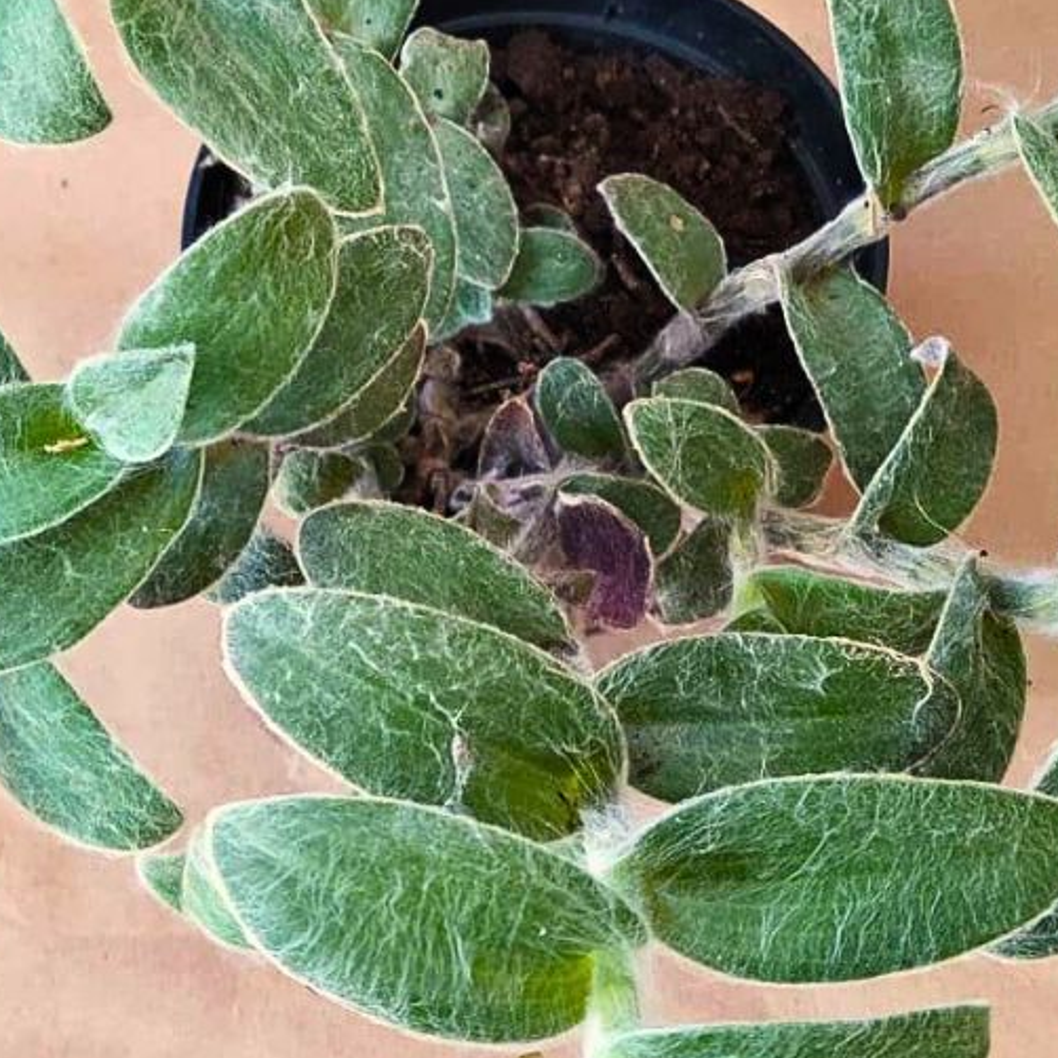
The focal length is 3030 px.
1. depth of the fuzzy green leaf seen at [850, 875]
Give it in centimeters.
33.6 centimeters
